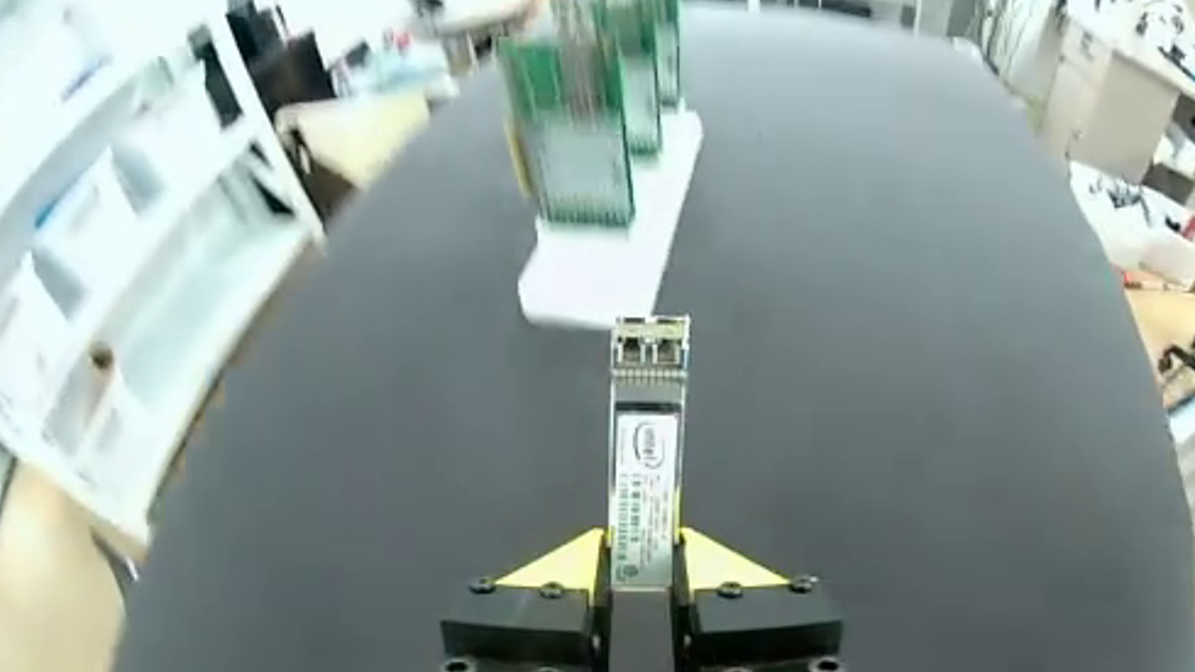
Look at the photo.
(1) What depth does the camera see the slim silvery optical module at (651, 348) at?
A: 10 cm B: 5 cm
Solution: A
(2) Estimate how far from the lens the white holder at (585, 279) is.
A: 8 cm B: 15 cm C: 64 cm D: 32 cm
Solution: D
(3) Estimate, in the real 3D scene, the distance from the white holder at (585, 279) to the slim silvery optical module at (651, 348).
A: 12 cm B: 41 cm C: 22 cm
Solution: C
